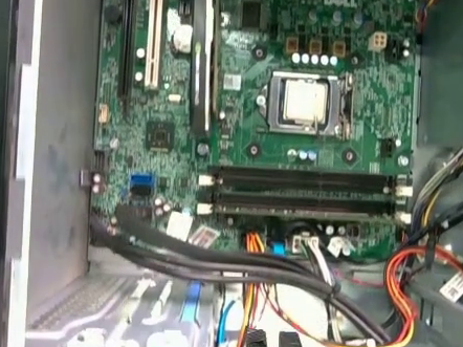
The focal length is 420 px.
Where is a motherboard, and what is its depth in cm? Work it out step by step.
Position in the image: (257, 73)
Opposite edges: (99, 82), (412, 100)
Apparent span = √((412 - 99)² + (100 - 82)²) = 314 px
Real span ≈ 24.2 cm
Distance = focal length · real span / apparent span = 420 · 24.2 / 314 = 32.4 cm
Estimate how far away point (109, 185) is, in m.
0.31
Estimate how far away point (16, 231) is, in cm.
16.0
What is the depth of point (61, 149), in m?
0.26
